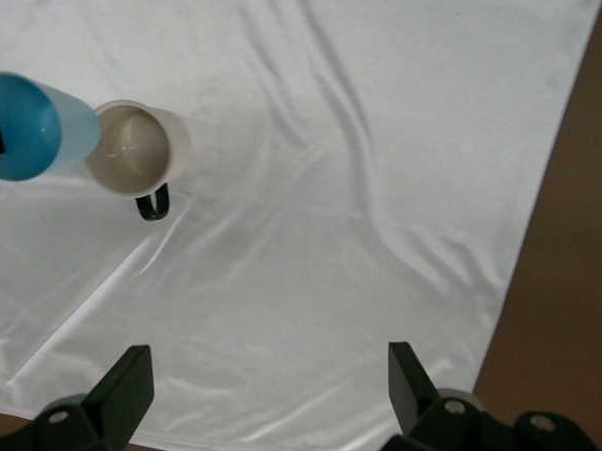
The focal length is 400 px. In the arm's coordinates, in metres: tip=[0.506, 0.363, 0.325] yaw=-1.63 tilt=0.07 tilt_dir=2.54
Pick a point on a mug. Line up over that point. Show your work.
Mug: at (135, 148)
Spot straight below the gripper: (296, 206)
Error right in the picture ≈ -0.186 m
Error up in the picture ≈ 0.072 m
Picture right, in the arm's axes = (cos(yaw), sin(yaw)) = (cos(-1.63), sin(-1.63)) = (-0.059, -0.998)
Picture up, in the arm's axes = (-sin(yaw), cos(yaw)) = (0.998, -0.059)
Move = error right * picture right + error up * picture up = -0.186 * (-0.059, -0.998) + 0.072 * (0.998, -0.059) = (0.083, 0.181) m
Goal = tip + move = (0.506, 0.363) + (0.083, 0.181) = (0.589, 0.544) m
Length of the move = sqrt(0.083^2 + 0.181^2) = 0.199 m
Lined up to begin with (within 0.02 m)? 0.199 >= 0.02, so no
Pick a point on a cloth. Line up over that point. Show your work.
Cloth: at (379, 161)
Spot straight below the gripper: (296, 206)
Error right in the picture ≈ 0.099 m
Error up in the picture ≈ 0.054 m
Picture right, in the arm's axes = (cos(yaw), sin(yaw)) = (cos(-1.63), sin(-1.63)) = (-0.059, -0.998)
Picture up, in the arm's axes = (-sin(yaw), cos(yaw)) = (0.998, -0.059)
Move = error right * picture right + error up * picture up = 0.099 * (-0.059, -0.998) + 0.054 * (0.998, -0.059) = (0.048, -0.102) m
Goal = tip + move = (0.506, 0.363) + (0.048, -0.102) = (0.554, 0.261) m
Length of the move = sqrt(0.048^2 + (-0.102)^2) = 0.113 m
Lined up to begin with (within 0.02 m)? 0.113 >= 0.02, so no
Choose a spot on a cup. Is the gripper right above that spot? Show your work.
Cup: at (26, 124)
Spot straight below the gripper: (296, 206)
Error right in the picture ≈ -0.208 m
Error up in the picture ≈ 0.097 m
Picture right, in the arm's axes = (cos(yaw), sin(yaw)) = (cos(-1.63), sin(-1.63)) = (-0.059, -0.998)
Picture up, in the arm's axes = (-sin(yaw), cos(yaw)) = (0.998, -0.059)
Move = error right * picture right + error up * picture up = -0.208 * (-0.059, -0.998) + 0.097 * (0.998, -0.059) = (0.109, 0.202) m
Goal = tip + move = (0.506, 0.363) + (0.109, 0.202) = (0.615, 0.565) m
Length of the move = sqrt(0.109^2 + 0.202^2) = 0.230 m
Lined up (within 0.02 m)? 0.230 >= 0.02, so no
